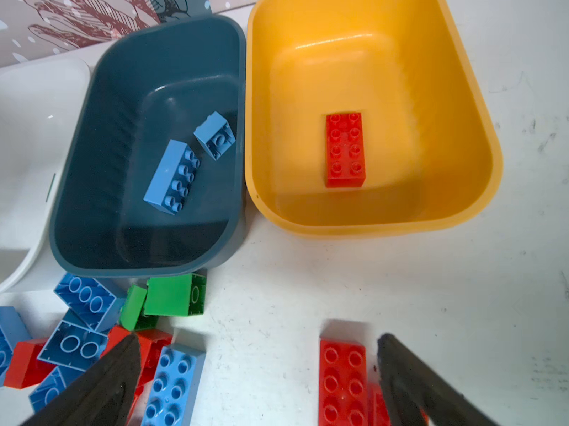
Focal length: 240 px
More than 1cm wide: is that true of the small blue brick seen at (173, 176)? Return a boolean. True
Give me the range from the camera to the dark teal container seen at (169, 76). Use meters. Around 0.295m.
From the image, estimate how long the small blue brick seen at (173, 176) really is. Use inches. That's around 2.5in.
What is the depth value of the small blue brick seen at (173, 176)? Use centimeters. Close to 22.8cm.
